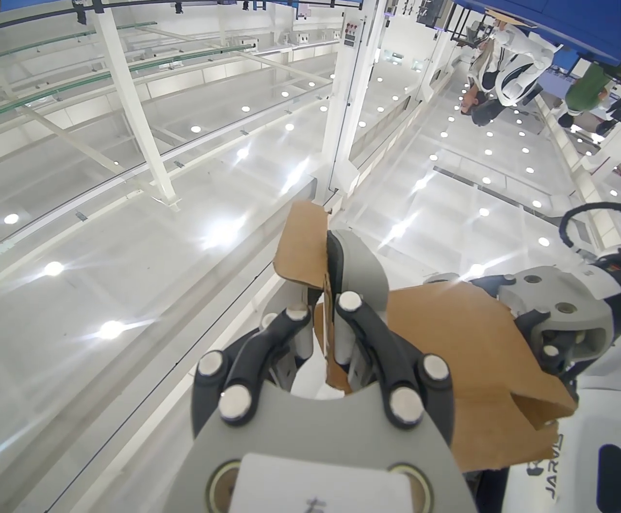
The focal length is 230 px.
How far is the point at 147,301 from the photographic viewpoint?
3.574 metres

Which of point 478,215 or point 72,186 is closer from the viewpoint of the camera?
point 72,186

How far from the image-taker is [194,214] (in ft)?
14.271

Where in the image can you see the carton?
(460,339)

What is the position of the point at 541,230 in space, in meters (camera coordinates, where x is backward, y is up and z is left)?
(-4.562, 0.351, -4.428)

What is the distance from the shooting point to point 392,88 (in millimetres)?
6625

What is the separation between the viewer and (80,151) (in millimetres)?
3851

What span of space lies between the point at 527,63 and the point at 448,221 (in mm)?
3830

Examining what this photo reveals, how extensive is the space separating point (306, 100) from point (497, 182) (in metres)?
5.220

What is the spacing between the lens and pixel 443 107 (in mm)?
6824

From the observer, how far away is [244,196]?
486.8 cm

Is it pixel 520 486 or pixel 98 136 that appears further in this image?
pixel 98 136

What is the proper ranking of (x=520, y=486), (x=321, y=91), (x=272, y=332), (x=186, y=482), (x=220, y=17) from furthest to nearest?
(x=321, y=91), (x=220, y=17), (x=520, y=486), (x=272, y=332), (x=186, y=482)

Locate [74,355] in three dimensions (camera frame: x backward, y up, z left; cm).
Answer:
(-293.3, -149.8, 344.5)

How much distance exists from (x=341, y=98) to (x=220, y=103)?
3165mm

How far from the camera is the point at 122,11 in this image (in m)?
3.569

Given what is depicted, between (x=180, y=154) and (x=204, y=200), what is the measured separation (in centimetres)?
114.3

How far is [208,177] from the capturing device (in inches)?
187.92
